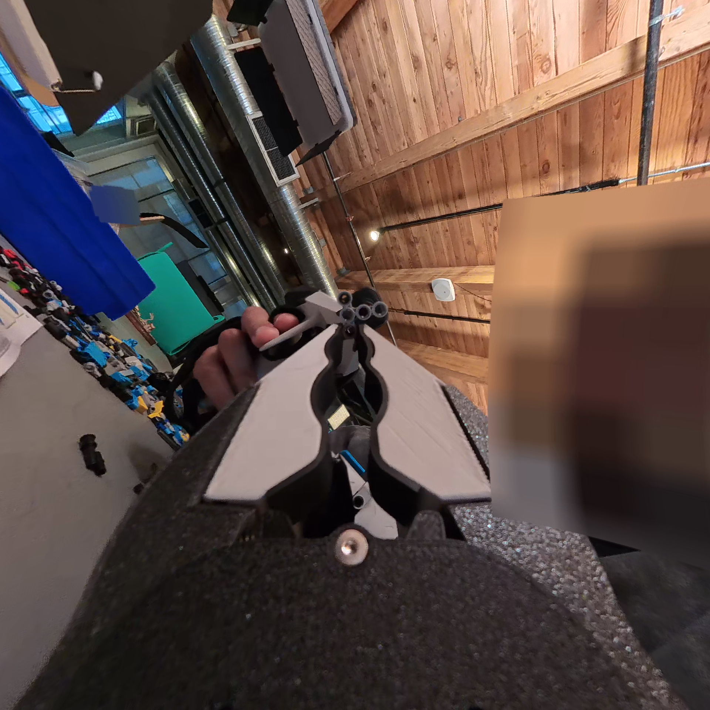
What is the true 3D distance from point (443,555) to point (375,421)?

3.7 cm

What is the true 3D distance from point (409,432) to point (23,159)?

54.8 cm

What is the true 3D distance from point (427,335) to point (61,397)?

433.4 cm

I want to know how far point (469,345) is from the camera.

386.2 cm

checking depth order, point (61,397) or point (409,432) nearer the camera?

point (409,432)

